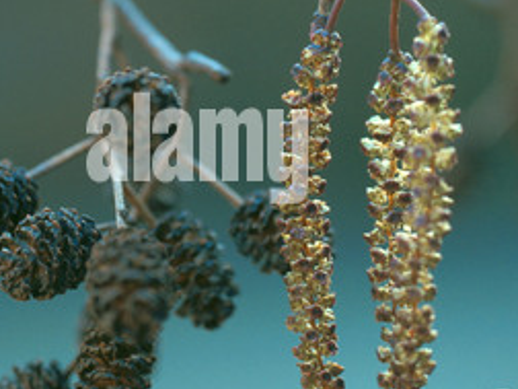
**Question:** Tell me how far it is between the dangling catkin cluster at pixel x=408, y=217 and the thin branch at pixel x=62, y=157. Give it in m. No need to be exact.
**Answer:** 0.06 m

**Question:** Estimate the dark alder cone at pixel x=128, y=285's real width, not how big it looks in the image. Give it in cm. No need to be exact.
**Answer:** 1 cm

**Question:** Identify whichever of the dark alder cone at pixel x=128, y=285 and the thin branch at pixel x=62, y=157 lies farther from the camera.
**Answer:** the thin branch

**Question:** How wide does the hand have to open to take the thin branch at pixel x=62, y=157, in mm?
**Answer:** 2 mm

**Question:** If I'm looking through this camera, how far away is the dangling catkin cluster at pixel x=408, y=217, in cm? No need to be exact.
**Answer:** 20 cm

